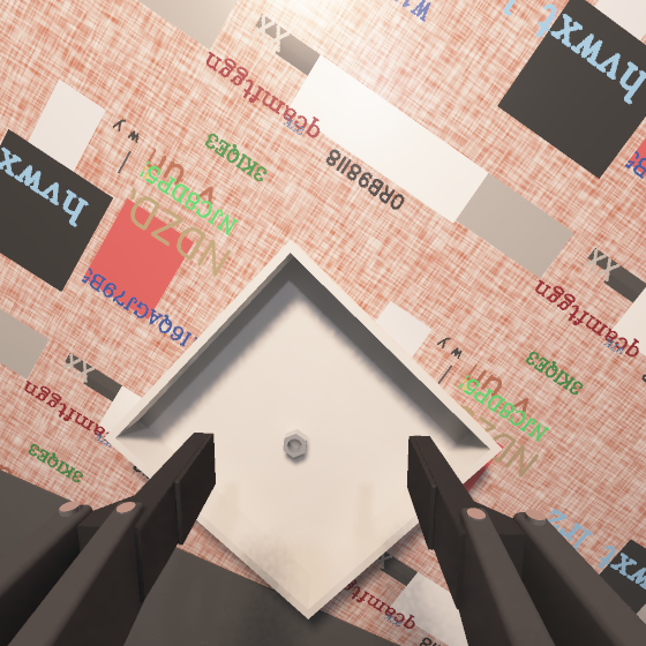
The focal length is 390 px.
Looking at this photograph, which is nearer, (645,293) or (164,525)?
(164,525)

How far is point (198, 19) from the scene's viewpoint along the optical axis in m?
0.249

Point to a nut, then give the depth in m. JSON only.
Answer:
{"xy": [292, 449], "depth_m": 0.281}

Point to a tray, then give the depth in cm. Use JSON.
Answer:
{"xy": [318, 395], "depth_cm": 28.0}

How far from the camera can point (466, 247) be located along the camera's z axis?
0.866 ft

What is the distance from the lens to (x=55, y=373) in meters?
0.287

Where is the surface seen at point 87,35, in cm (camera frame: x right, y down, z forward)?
(-15.5, -18.9, 25.3)

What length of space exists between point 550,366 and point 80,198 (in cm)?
35.1

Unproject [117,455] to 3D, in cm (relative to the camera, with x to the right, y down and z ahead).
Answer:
(-15.8, 10.1, 29.5)

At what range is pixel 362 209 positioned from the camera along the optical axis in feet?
0.862

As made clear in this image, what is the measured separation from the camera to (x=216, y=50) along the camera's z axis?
25.1 centimetres

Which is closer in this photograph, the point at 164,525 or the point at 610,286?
the point at 164,525

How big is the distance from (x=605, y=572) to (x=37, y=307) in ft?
1.542

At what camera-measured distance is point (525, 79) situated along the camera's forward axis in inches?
9.74

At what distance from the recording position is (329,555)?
0.977ft

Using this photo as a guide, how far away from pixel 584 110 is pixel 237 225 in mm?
239

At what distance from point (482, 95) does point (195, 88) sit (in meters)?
0.188

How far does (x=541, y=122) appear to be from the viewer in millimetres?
251

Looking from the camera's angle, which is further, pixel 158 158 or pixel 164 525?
pixel 158 158
